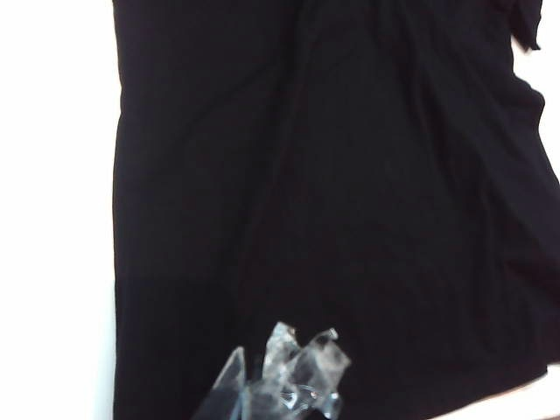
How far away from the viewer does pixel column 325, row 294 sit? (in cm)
25.5 centimetres.
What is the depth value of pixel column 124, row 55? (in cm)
24.2 centimetres.
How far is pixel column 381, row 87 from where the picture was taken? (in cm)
34.3 centimetres.
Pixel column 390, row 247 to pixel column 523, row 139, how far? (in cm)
24.4 centimetres.
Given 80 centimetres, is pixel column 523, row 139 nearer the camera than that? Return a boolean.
True
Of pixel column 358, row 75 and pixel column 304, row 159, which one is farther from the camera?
Pixel column 358, row 75.
